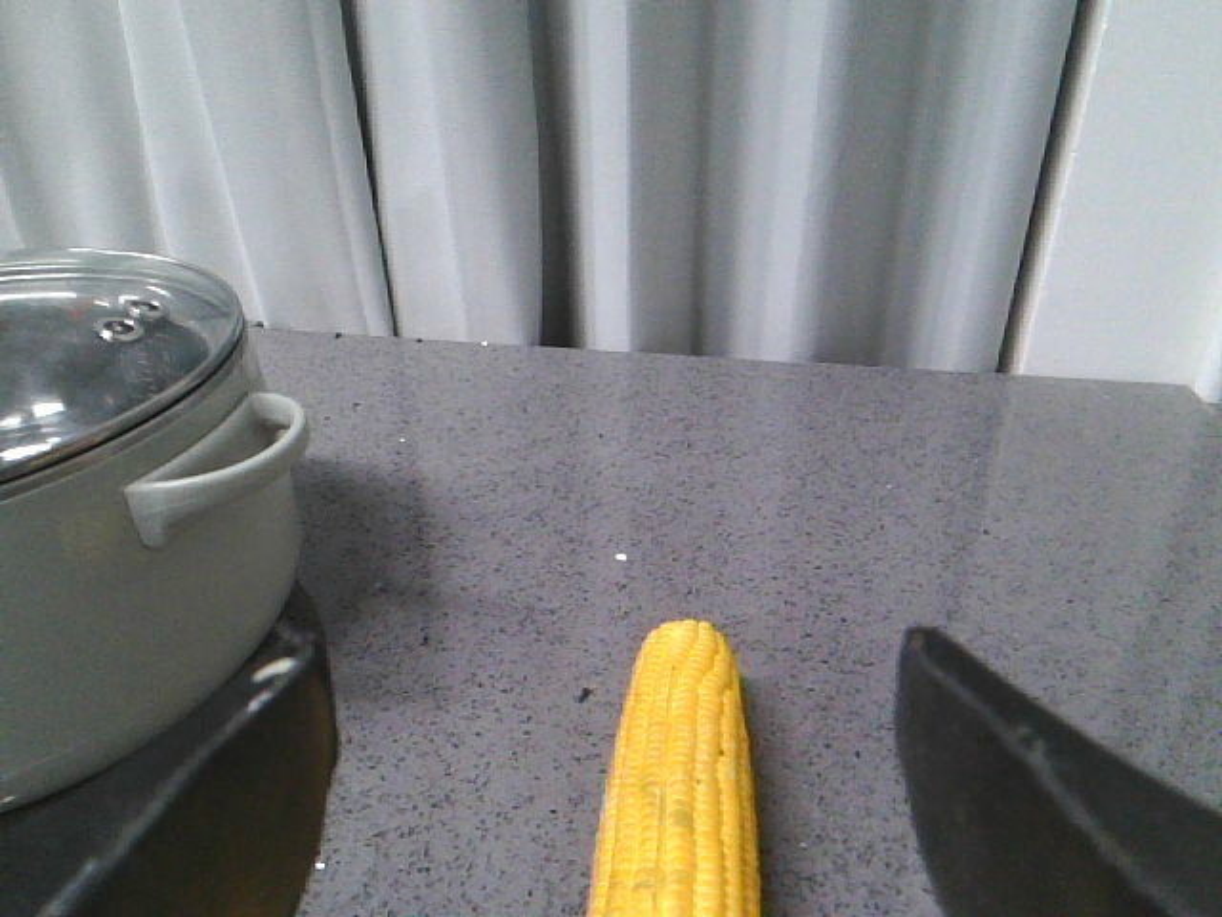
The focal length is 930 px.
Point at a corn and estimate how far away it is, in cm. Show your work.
Position in the image: (673, 784)
Opposite edges: (608, 767), (753, 767)
Apparent size = 753 - 608 = 145 px
Actual size ≈ 4.9 cm
Distance = focal length · actual size / apparent size = 930 · 4.9 / 145 = 31.4 cm
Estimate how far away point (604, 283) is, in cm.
69.3
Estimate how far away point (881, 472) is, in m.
0.549
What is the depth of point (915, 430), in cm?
59.2
